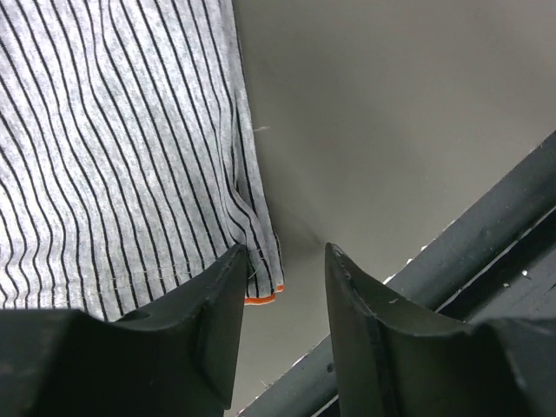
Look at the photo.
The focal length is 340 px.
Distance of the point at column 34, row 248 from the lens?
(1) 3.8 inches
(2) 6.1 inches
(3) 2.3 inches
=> (2)
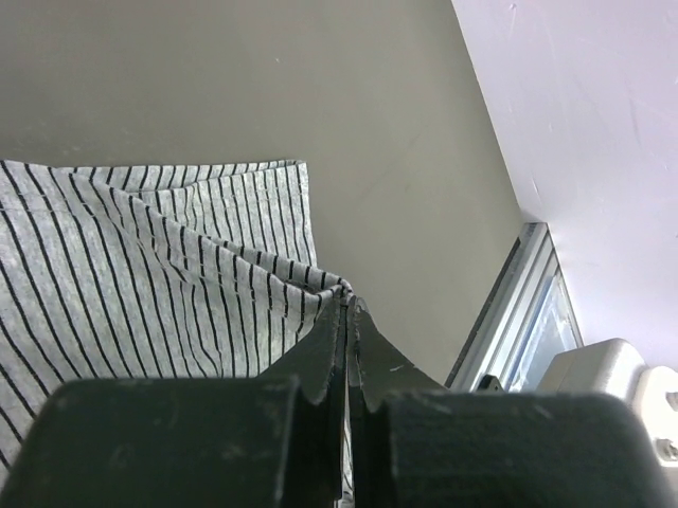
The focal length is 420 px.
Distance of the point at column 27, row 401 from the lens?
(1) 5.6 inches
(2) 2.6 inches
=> (1)
